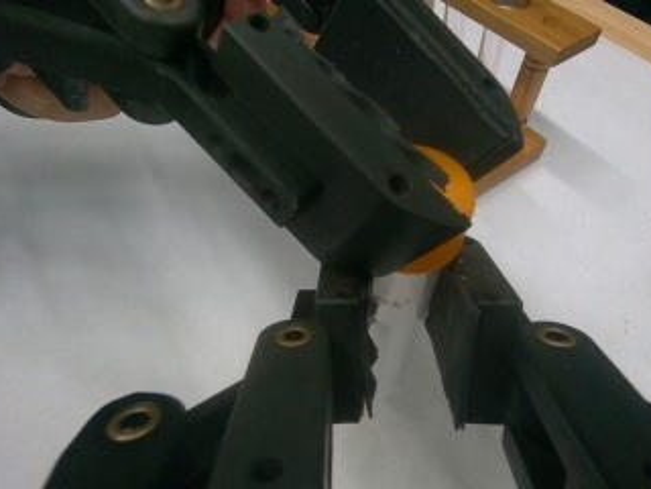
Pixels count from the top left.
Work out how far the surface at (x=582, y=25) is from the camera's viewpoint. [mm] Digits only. 205
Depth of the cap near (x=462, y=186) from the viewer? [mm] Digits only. 103
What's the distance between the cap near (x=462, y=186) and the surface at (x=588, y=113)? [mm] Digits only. 262
